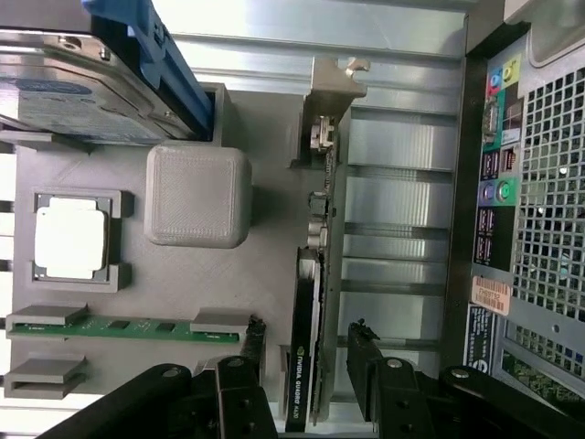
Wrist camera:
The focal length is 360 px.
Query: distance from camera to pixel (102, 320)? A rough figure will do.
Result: 9 in
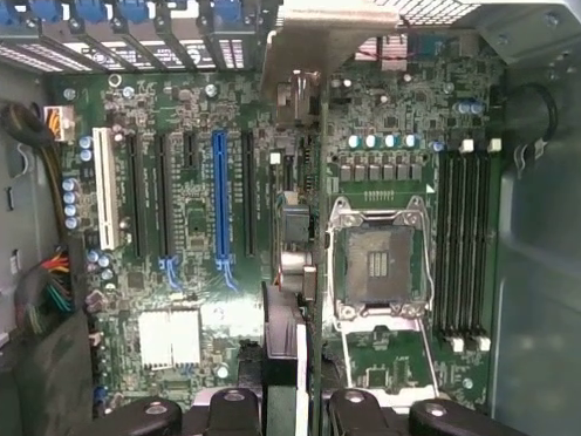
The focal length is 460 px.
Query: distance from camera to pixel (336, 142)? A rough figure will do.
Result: 13 in
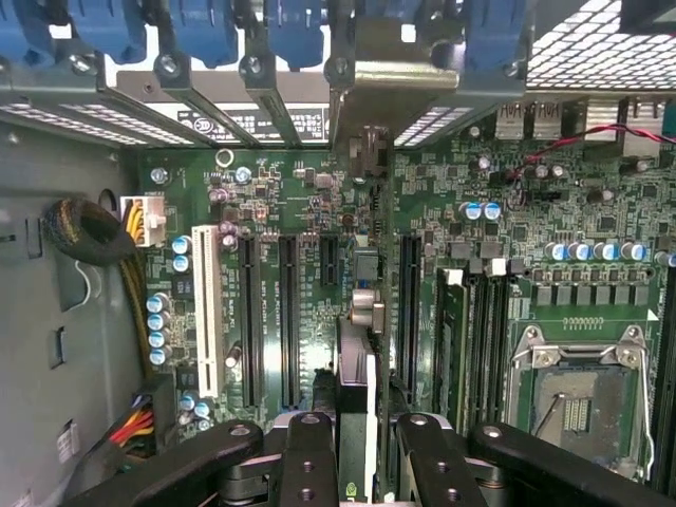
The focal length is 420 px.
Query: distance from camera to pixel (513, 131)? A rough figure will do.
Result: 8 in
